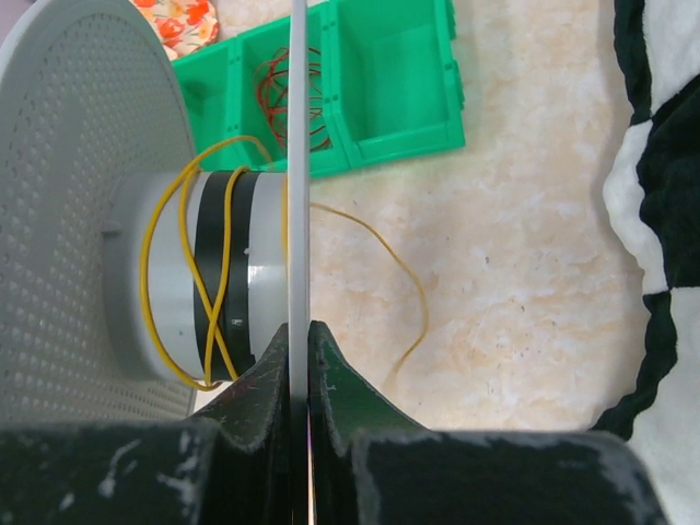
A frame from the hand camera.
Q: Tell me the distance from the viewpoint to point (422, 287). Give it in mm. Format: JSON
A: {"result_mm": 488}
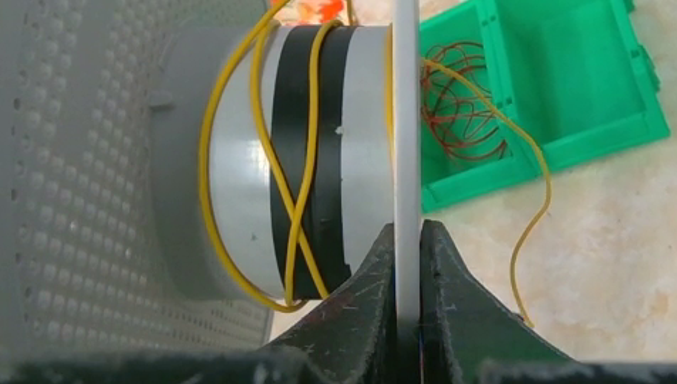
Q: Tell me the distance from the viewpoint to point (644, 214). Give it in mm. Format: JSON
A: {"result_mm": 499}
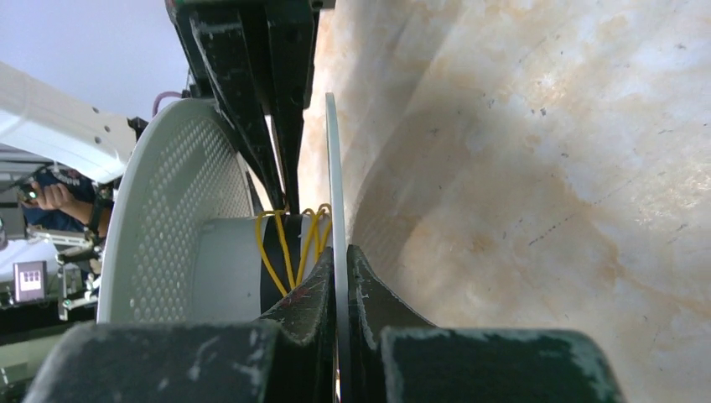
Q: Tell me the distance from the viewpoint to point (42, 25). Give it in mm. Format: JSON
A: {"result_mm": 553}
